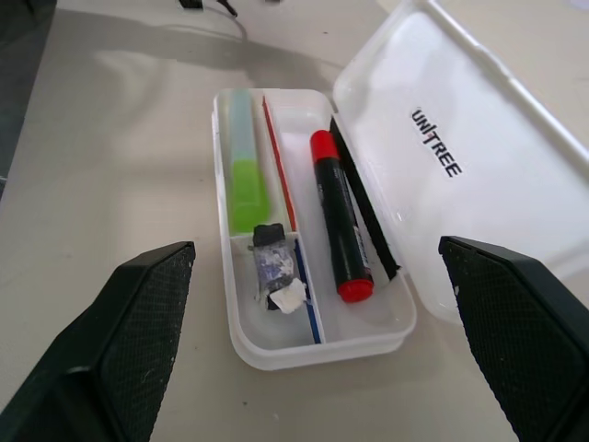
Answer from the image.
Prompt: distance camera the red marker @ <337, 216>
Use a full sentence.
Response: The distance from the camera to the red marker @ <337, 216> is 19.5 cm.

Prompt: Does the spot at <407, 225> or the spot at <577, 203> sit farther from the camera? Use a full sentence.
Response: Seen from the camera, of the spot at <407, 225> and the spot at <577, 203> the further one is the spot at <407, 225>.

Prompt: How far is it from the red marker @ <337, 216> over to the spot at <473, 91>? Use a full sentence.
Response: The distance separating the red marker @ <337, 216> and the spot at <473, 91> is roughly 8.9 cm.

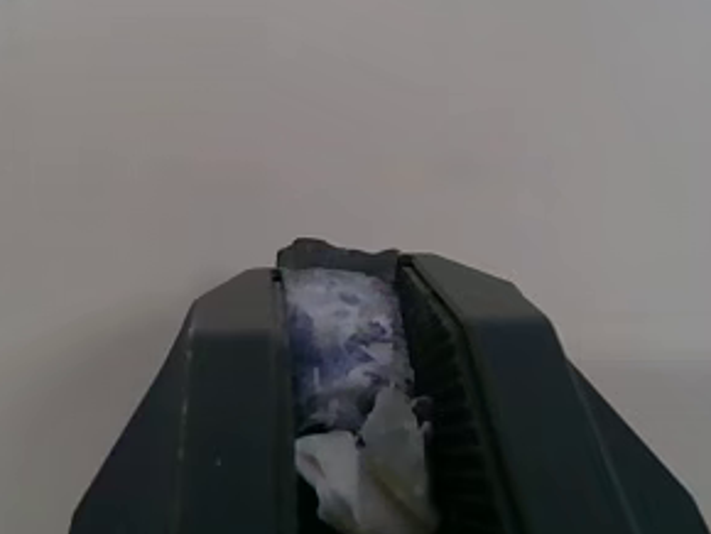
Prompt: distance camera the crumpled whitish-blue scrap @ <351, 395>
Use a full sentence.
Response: The distance from the camera to the crumpled whitish-blue scrap @ <351, 395> is 8.1 cm.

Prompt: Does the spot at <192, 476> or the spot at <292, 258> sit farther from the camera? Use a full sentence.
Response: Seen from the camera, of the spot at <192, 476> and the spot at <292, 258> the further one is the spot at <292, 258>.

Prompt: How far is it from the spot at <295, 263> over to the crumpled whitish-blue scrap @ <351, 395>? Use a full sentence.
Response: The distance separating the spot at <295, 263> and the crumpled whitish-blue scrap @ <351, 395> is roughly 1.9 cm.

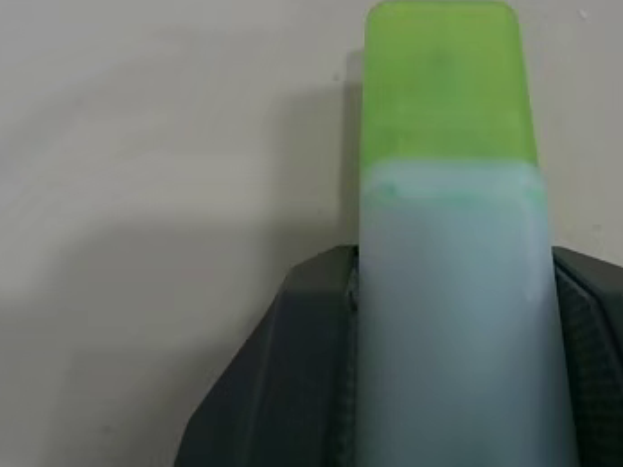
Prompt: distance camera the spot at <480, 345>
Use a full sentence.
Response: The distance from the camera to the spot at <480, 345> is 8.0 cm.

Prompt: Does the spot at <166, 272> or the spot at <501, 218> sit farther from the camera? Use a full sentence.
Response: Seen from the camera, of the spot at <166, 272> and the spot at <501, 218> the further one is the spot at <166, 272>.

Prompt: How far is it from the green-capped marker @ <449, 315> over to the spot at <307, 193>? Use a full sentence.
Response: The distance separating the green-capped marker @ <449, 315> and the spot at <307, 193> is roughly 4.3 cm.

